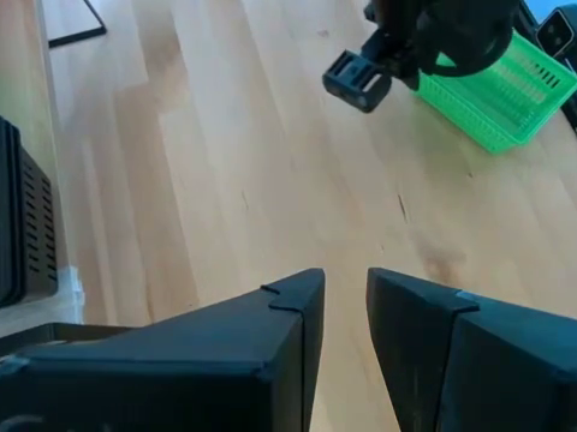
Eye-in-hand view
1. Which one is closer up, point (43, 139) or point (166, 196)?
point (43, 139)
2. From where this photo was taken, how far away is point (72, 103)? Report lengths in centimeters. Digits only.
49.9
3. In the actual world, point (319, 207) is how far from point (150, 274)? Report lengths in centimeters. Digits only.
19.7
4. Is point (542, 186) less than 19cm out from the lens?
No.
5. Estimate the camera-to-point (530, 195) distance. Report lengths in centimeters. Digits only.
42.9
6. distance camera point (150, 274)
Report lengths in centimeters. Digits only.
42.7
